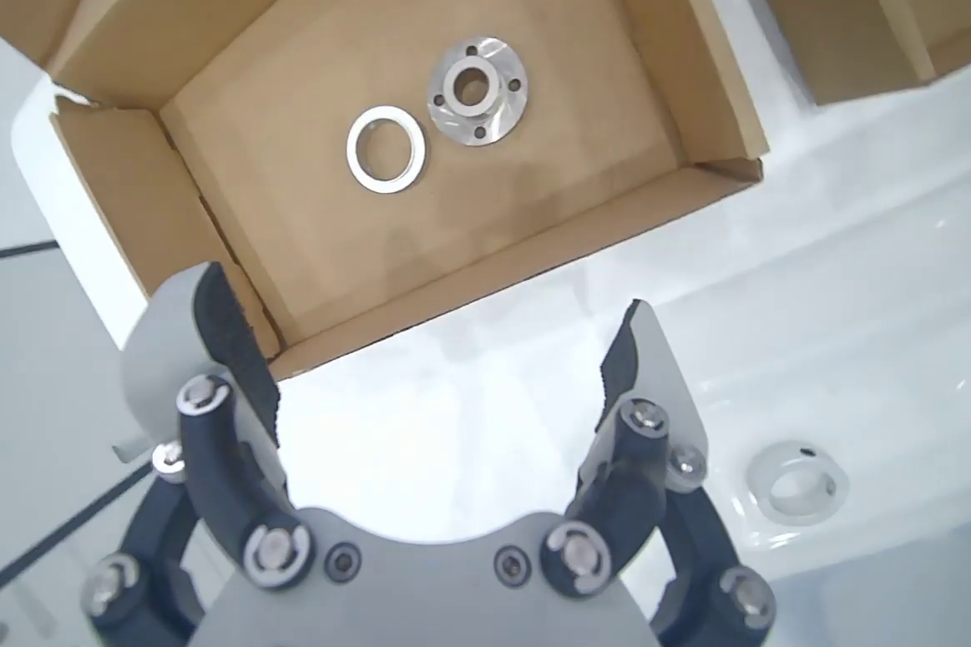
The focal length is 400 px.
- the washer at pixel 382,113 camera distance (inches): 9
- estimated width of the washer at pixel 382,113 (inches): 2
